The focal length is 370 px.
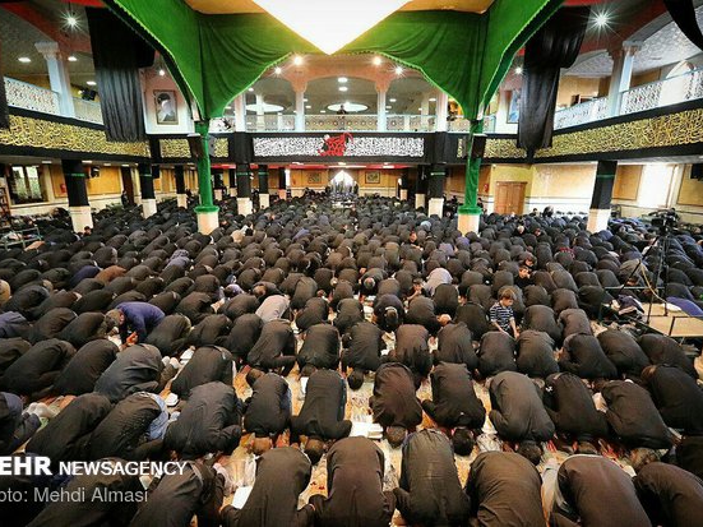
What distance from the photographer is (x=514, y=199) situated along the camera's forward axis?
1753cm

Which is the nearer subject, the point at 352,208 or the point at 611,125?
the point at 611,125

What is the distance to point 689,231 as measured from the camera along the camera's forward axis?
11.6 metres

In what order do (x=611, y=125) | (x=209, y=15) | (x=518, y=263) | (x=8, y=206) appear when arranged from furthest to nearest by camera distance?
1. (x=8, y=206)
2. (x=611, y=125)
3. (x=518, y=263)
4. (x=209, y=15)

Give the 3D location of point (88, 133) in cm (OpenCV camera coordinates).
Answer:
(-798, -395, 1089)

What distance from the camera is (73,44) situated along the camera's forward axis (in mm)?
11043

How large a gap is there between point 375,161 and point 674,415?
12.1 meters

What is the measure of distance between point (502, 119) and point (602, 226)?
6.68 meters

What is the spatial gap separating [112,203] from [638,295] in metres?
22.6

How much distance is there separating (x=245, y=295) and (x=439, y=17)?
5.61 metres

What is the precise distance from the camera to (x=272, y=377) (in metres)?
3.40

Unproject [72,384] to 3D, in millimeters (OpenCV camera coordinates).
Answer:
(-2916, 1264, 3739)

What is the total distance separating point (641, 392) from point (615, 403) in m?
0.23

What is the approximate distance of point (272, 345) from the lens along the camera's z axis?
4.31 metres

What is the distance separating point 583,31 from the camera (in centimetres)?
710

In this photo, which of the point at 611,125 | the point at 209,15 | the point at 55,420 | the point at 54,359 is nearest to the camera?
the point at 55,420

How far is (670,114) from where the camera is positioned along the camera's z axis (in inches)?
321

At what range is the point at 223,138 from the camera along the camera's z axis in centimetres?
1417

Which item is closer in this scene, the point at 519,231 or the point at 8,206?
the point at 519,231

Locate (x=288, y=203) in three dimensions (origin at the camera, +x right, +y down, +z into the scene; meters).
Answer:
(-3.21, -3.07, 18.60)

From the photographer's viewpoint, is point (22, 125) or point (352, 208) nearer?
point (22, 125)

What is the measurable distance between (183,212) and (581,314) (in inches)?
590

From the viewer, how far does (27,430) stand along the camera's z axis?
333cm
